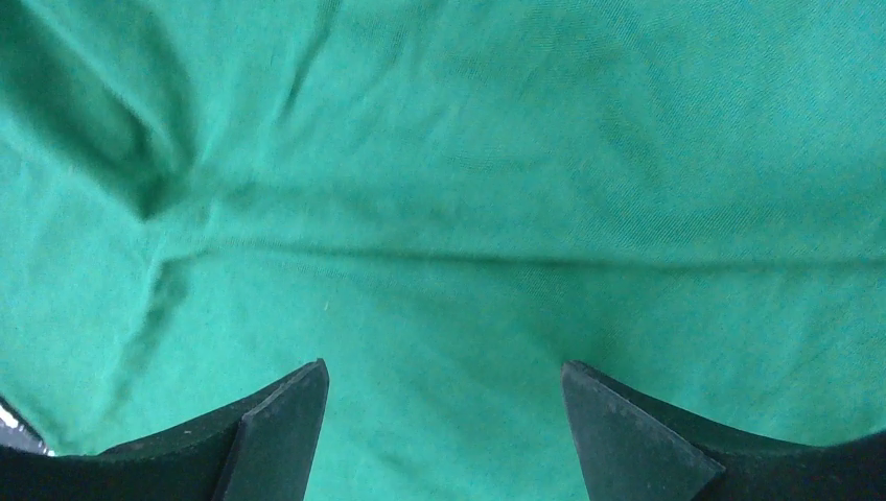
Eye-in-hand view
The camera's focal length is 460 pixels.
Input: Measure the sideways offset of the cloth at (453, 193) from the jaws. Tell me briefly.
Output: From here, 4mm right.
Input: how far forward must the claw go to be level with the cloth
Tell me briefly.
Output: Approx. 44mm.
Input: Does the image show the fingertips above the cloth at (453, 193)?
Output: No.
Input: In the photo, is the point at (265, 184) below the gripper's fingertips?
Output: No.
